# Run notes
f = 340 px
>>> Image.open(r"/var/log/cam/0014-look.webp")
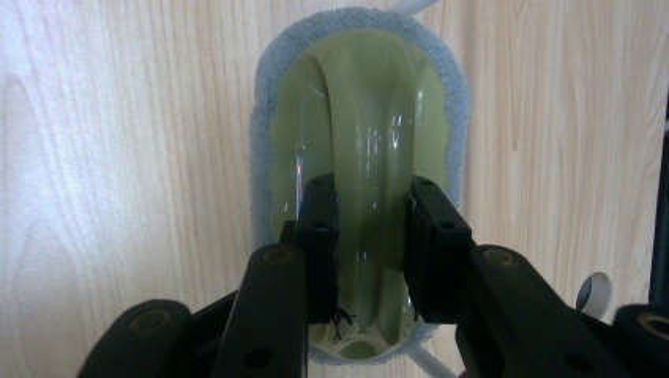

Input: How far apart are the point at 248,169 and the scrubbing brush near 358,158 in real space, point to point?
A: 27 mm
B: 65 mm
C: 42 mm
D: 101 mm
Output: D
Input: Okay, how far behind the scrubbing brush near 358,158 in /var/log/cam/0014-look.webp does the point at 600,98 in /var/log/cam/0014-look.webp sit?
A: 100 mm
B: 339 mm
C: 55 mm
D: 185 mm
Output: D
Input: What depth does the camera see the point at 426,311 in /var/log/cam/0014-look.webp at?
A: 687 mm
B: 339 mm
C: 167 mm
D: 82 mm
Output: D
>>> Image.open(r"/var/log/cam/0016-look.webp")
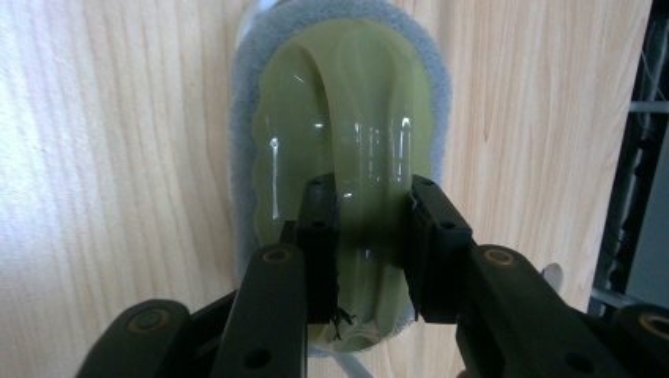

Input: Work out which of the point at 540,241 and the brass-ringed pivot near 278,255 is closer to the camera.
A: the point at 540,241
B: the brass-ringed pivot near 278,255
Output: B
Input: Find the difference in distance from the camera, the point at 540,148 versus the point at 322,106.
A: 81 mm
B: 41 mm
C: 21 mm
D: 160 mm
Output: D
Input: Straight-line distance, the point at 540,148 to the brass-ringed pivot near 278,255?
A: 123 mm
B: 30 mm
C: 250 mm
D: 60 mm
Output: C
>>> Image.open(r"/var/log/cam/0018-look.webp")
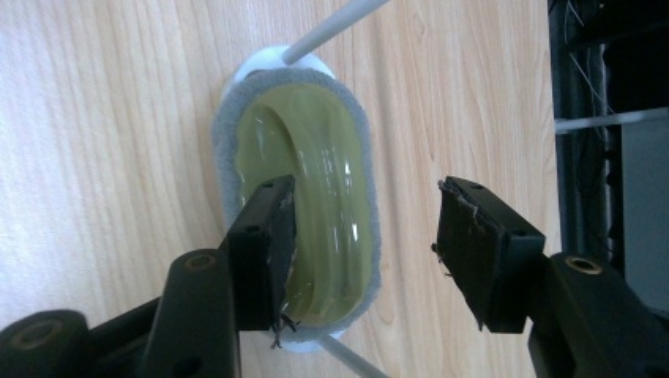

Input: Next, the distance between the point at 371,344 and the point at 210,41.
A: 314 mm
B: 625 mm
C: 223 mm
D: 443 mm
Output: C
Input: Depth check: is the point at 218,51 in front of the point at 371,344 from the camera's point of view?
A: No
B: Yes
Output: B
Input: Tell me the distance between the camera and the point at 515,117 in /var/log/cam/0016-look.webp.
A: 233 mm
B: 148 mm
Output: A
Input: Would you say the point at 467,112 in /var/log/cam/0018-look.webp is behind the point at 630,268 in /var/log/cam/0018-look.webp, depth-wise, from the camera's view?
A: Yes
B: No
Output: B
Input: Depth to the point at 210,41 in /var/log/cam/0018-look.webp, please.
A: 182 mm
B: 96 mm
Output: A
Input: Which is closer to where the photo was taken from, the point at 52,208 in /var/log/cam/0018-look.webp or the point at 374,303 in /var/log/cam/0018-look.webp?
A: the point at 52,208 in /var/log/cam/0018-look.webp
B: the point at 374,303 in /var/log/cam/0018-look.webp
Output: A
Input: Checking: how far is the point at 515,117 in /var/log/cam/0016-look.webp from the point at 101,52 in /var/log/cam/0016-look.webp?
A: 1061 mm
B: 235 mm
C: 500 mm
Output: B
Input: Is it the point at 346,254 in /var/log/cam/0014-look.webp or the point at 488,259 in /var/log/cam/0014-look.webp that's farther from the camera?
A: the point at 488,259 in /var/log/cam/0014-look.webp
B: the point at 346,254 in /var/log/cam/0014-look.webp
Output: B
